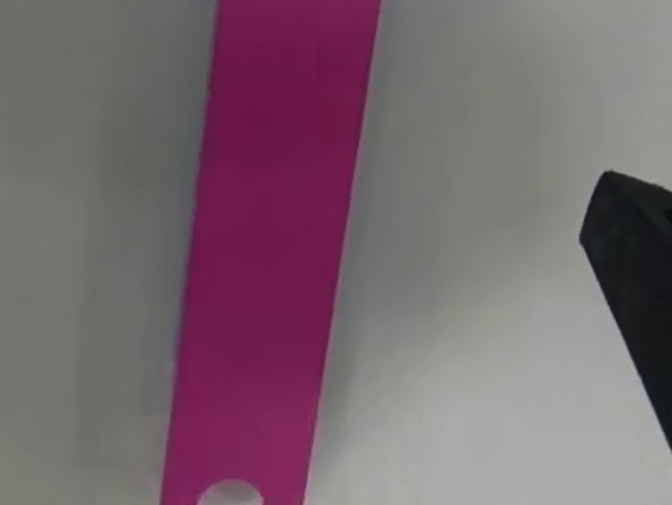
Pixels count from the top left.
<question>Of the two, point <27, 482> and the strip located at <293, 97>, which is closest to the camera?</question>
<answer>The strip located at <293, 97> is closest.</answer>
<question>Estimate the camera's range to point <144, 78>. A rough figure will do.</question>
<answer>Looks like 6in.</answer>
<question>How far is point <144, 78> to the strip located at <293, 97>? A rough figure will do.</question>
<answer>Around 1in, point to point.</answer>
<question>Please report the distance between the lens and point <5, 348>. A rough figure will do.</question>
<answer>Its depth is about 6in.</answer>
